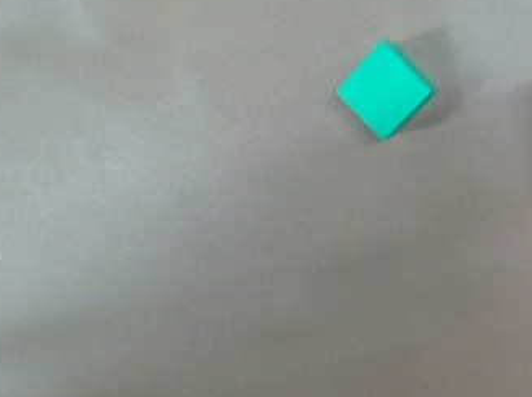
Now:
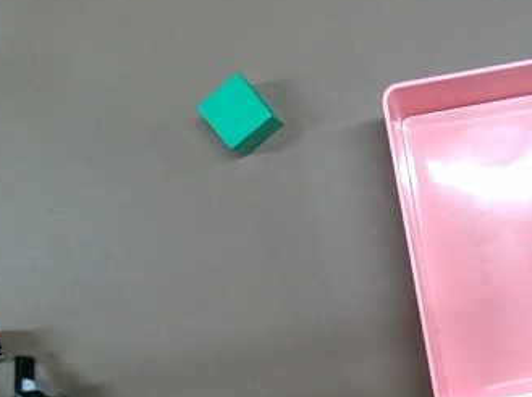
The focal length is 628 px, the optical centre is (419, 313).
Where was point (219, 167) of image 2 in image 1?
[363, 150]
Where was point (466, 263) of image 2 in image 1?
out of view
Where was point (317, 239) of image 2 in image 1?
[489, 230]
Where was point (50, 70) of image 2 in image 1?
[156, 54]
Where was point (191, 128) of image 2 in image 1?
[327, 107]
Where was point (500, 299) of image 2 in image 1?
out of view
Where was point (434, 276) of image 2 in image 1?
out of view
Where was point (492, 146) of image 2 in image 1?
out of view
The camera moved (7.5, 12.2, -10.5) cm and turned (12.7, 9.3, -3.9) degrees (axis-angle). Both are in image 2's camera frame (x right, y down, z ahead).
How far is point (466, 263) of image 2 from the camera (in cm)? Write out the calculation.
In image 1: out of view, so can't triangulate
Depth by eye ≈ 62.2 cm
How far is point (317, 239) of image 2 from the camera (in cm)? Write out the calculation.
In image 1: (489, 230)
Lens distortion: small
With the camera's turn undone = (489, 230) rotated by (-12.7, -9.3, 3.9) degrees = (387, 372)
Parallax in y = 372 − 239 = 133 px
Pixels from centre = 372 − 313 = 59 px
Depth = (focal length × move down − pixels from centre × move ahead) ÷ parallax = (628 × 12.2 − 59 × (-10.5)) ÷ 133 = (7661.6 − (-619.5)) ÷ 133 = 8281.1 ÷ 133 = 62.3 cm
